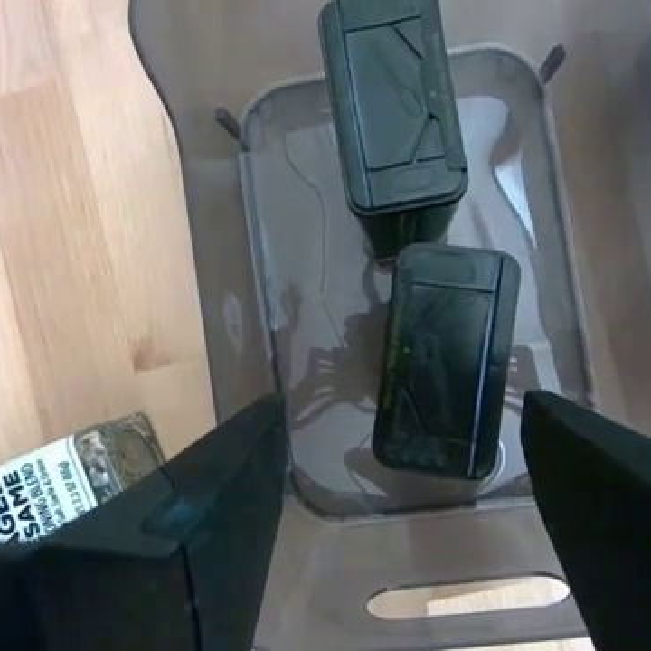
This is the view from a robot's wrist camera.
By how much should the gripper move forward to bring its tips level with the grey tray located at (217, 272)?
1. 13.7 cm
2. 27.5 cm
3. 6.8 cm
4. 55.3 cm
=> 1.
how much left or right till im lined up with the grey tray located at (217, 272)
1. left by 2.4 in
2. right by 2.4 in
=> 1.
